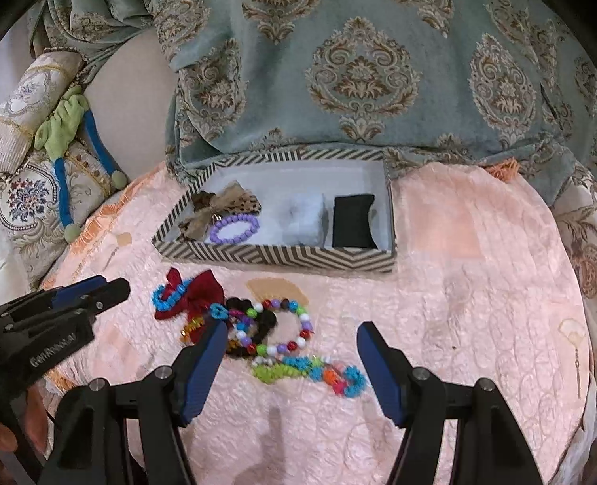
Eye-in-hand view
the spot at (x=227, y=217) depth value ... 0.357 m
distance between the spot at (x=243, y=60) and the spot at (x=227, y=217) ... 0.322 m
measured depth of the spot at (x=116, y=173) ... 0.676 m
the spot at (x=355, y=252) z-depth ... 0.233 m
